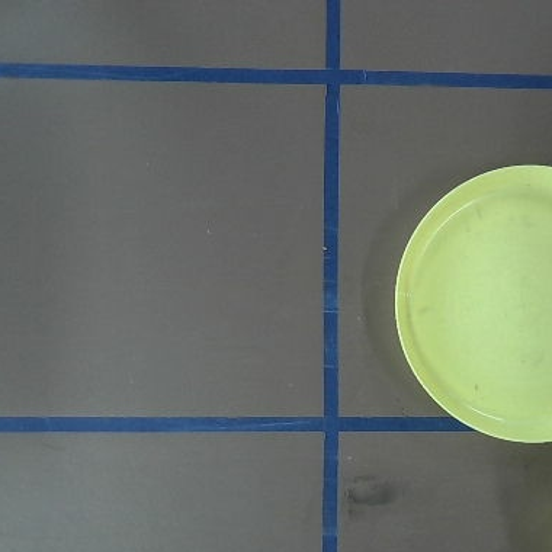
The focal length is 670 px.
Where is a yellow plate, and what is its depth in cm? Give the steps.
Pixel: (532, 283)
Endpoints: (530, 166), (530, 440)
Size in pixels = 440 - 166 = 274 px
Actual size ~ 18.4 cm
Distance = focal length * actual size / size in pixels = 670 * 18.4 / 274 = 45.0 cm
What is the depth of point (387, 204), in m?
0.459
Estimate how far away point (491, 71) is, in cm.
46.4
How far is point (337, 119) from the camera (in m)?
0.458
